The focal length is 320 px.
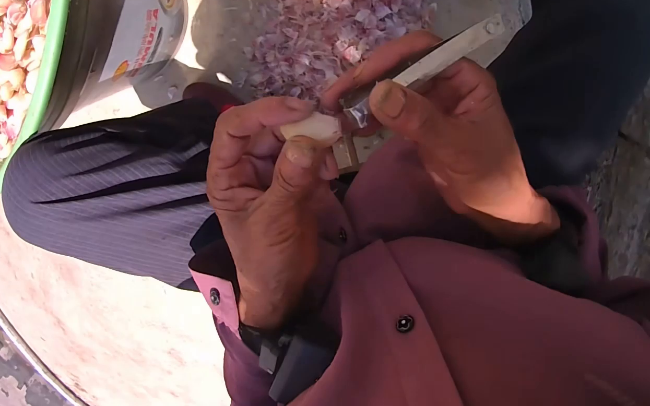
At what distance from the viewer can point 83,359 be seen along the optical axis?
3.486ft

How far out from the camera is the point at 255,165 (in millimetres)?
194

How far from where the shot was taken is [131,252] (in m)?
0.236

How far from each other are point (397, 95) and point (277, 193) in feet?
0.260

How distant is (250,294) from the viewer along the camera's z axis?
0.671ft

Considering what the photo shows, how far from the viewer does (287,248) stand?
181 millimetres

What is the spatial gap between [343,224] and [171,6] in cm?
48.2

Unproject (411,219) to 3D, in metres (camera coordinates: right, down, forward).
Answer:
(0.072, 0.014, 0.262)

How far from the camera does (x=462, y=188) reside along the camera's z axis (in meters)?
0.166

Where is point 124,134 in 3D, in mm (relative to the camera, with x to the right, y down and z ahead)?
(-192, -67, 260)

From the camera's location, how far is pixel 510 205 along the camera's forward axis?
172 mm

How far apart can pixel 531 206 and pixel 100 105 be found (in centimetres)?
80.5

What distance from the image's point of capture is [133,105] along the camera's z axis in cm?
59.3

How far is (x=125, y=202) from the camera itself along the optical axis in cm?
22.3

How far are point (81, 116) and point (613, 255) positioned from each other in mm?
2000

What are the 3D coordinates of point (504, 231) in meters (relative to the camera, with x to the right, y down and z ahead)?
(0.121, 0.018, 0.191)

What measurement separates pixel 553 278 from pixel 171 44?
25.92 inches
